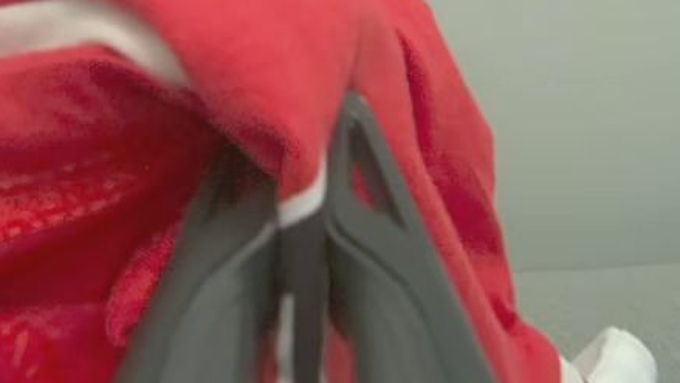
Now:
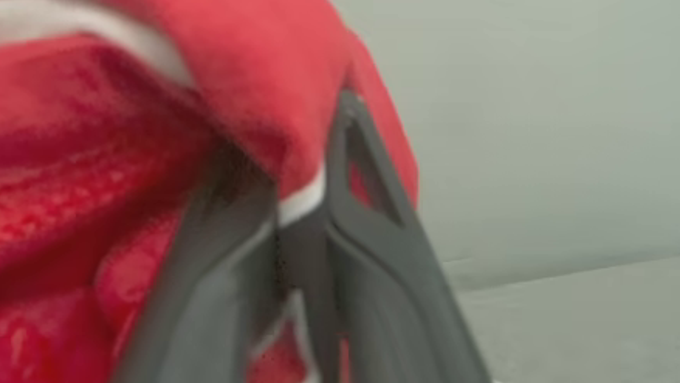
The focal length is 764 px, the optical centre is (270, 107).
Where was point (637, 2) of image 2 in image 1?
out of view
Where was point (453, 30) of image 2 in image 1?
out of view
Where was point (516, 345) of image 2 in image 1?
out of view
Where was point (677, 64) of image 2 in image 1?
out of view
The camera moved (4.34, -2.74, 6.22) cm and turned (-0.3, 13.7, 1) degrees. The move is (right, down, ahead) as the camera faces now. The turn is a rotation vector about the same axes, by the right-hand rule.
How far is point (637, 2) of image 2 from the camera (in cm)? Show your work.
In image 1: out of view, so can't triangulate
Depth by eye ≈ 80.8 cm
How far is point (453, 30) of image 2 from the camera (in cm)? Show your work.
In image 1: out of view, so can't triangulate
Depth by eye ≈ 74.5 cm
